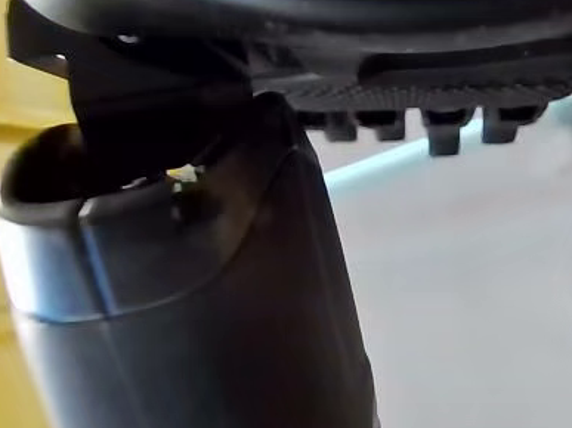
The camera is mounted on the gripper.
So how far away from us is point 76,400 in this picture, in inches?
2.9in

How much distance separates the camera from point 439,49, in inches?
2.4in

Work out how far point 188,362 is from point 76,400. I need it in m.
0.018m

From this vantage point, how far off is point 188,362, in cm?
6.9cm

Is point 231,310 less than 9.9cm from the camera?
yes

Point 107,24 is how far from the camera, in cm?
6.7cm

